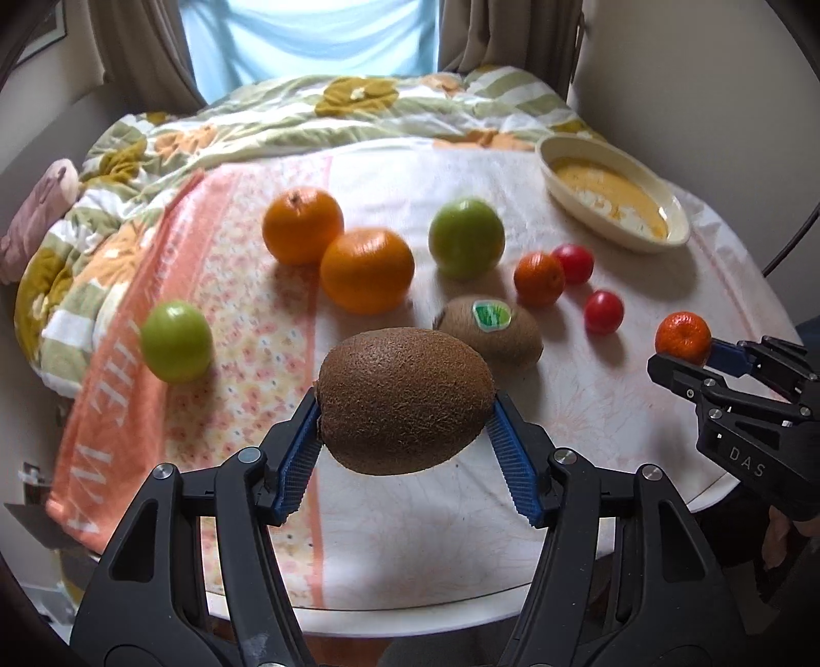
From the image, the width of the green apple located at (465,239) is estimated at 52 mm.
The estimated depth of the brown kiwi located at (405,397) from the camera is 87 mm.
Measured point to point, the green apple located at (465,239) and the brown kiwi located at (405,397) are 132 mm apart.
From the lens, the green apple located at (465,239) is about 193 mm away.
